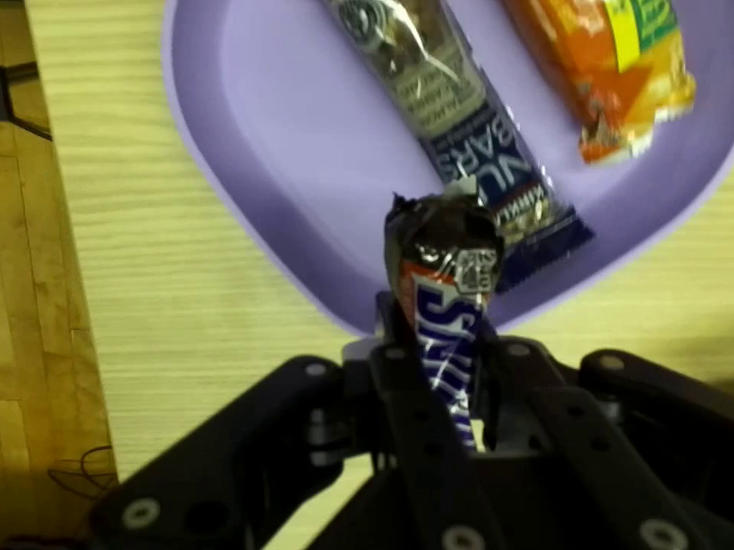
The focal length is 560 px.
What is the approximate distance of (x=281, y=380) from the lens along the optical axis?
11.6cm

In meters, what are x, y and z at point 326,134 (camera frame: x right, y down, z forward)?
(-0.017, -0.056, 0.223)

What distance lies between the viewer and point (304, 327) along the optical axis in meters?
0.261

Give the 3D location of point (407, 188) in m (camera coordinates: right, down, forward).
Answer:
(0.016, -0.036, 0.235)

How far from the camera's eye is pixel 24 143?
91.1 centimetres

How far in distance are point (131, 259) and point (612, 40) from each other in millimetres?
203

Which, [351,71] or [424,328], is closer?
[424,328]

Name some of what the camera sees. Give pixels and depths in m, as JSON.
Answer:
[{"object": "tray", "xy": [295, 146], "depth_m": 0.224}, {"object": "orange packet", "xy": [594, 60], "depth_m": 0.191}]

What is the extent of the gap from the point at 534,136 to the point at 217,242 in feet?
0.456

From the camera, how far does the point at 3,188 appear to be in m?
0.939

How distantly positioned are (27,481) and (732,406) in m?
1.454

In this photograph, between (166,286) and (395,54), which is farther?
(166,286)

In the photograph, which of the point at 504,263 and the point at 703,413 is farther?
the point at 504,263

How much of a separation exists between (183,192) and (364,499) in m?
0.178

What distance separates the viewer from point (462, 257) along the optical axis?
0.135 m

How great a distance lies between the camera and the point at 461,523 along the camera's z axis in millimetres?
72

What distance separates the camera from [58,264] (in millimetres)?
1007

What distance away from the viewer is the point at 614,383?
12.1 cm
